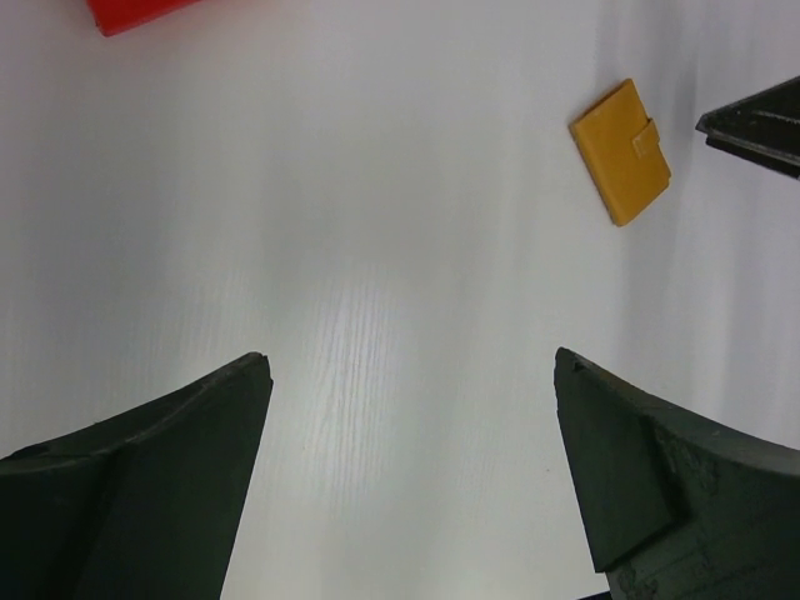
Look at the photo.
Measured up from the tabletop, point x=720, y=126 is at 8 centimeters.
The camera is 31 centimeters above the tabletop.
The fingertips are 18 centimeters off the tabletop.
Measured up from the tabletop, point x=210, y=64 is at 0 centimeters.
